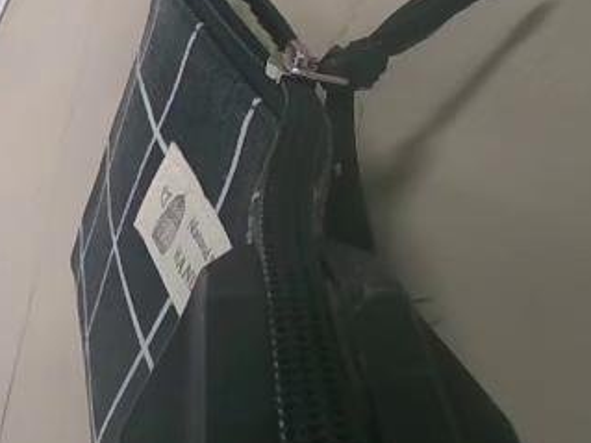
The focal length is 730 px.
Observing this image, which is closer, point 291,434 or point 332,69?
point 291,434

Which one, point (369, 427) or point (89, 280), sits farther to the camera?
point (89, 280)

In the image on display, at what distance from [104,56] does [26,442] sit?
19.3 centimetres

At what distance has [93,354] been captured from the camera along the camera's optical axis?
0.617 ft

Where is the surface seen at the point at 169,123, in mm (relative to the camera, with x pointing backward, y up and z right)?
(-164, 22, -29)

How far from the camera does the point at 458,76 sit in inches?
5.94

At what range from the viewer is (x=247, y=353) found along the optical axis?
67 millimetres

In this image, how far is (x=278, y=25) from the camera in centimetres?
15.2

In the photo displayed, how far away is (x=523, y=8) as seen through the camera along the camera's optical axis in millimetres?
145

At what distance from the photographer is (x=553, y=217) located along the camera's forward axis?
0.398ft

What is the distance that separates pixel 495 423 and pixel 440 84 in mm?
98

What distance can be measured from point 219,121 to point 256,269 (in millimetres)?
70

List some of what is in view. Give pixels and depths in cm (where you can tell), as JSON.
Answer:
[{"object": "zipper", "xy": [315, 397], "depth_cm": 6.2}, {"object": "pull cord", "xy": [436, 0]}]

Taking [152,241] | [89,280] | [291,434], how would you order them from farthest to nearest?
[89,280]
[152,241]
[291,434]

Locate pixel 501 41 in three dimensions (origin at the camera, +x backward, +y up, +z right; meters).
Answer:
(-0.146, 0.035, 0.039)

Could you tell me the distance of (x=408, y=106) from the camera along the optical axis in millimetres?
158

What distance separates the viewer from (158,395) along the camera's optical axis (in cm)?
6.7

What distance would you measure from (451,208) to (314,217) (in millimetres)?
53
